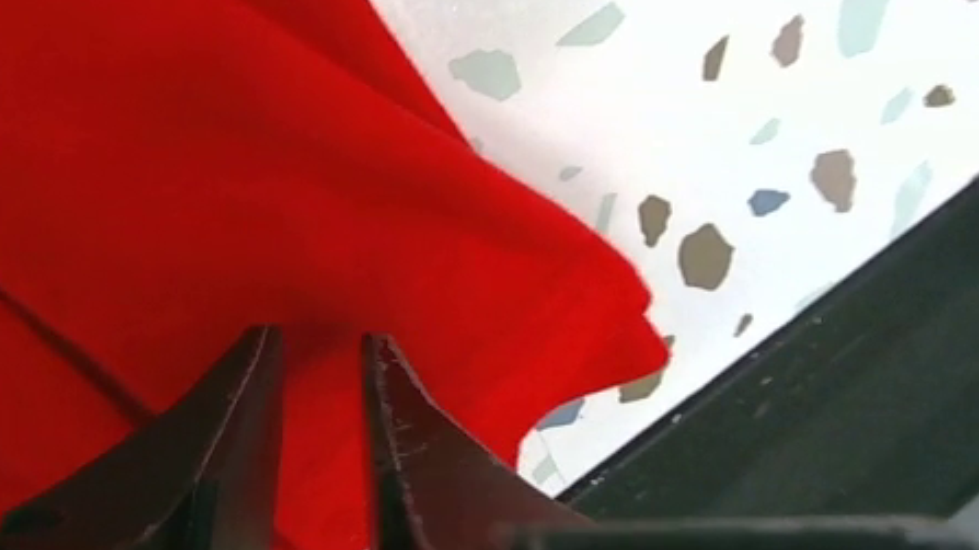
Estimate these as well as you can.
<question>Please report the left/right offset of the red cloth at <25, 7> from the gripper. Measure in cm. Tell me briefly.</question>
<answer>4 cm to the left.</answer>
<question>Camera distance of the red cloth at <25, 7> (cm)? Tell me briefly.</question>
<answer>Close to 12 cm.</answer>
